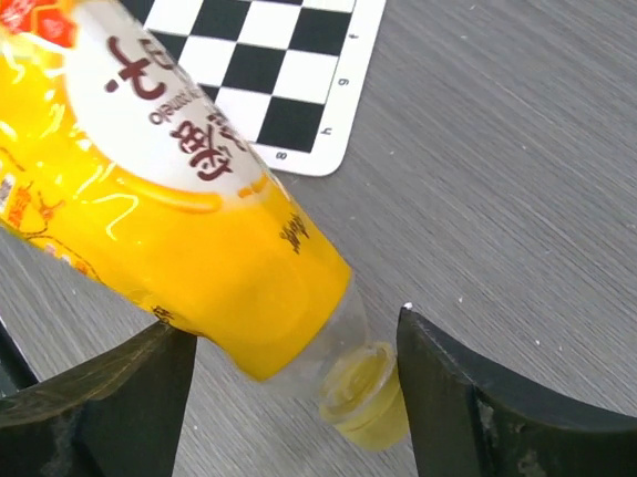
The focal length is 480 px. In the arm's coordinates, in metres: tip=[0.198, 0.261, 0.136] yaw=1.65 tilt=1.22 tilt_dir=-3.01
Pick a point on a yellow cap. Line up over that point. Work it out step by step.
Yellow cap: at (361, 392)
Where the gripper would land: (294, 321)
Error right in the image ≈ 0.019 m
Error up in the image ≈ -0.021 m
Image right, in the arm's axes = (cos(yaw), sin(yaw)) = (cos(1.65), sin(1.65)) = (-0.079, 0.997)
Image up, in the arm's axes = (-sin(yaw), cos(yaw)) = (-0.997, -0.079)
Move = error right × image right + error up × image up = 0.019 × (-0.079, 0.997) + (-0.021) × (-0.997, -0.079) = (0.019, 0.021) m
New position = tip + move = (0.198, 0.261) + (0.019, 0.021) = (0.217, 0.282) m
Length of the move = √(0.019² + 0.021²) = 0.028 m
Lined up before moving (within 0.02 m)? 0.028 ≥ 0.02, so no
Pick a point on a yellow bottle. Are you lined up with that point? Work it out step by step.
Yellow bottle: at (78, 143)
Where the gripper would land: (294, 321)
Error right in the image ≈ -0.035 m
Error up in the image ≈ 0.024 m
Image right, in the arm's axes = (cos(yaw), sin(yaw)) = (cos(1.65), sin(1.65)) = (-0.079, 0.997)
Image up, in the arm's axes = (-sin(yaw), cos(yaw)) = (-0.997, -0.079)
Move = error right × image right + error up × image up = -0.035 × (-0.079, 0.997) + 0.024 × (-0.997, -0.079) = (-0.021, -0.037) m
New position = tip + move = (0.198, 0.261) + (-0.021, -0.037) = (0.177, 0.224) m
Length of the move = √((-0.021)² + (-0.037)²) = 0.043 m
Lined up (within 0.02 m)? 0.043 ≥ 0.02, so no
